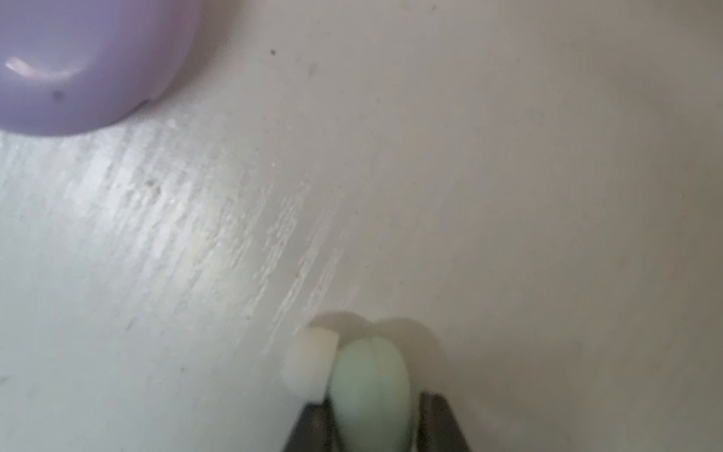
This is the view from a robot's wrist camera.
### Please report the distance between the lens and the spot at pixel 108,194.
around 9.7 centimeters

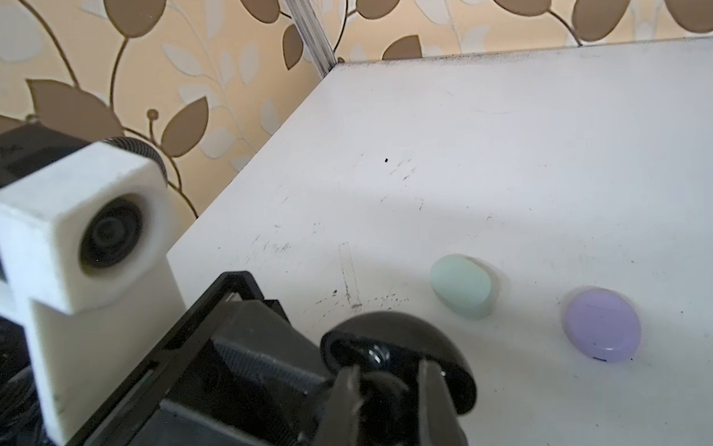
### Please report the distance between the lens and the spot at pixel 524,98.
around 49.0 centimeters

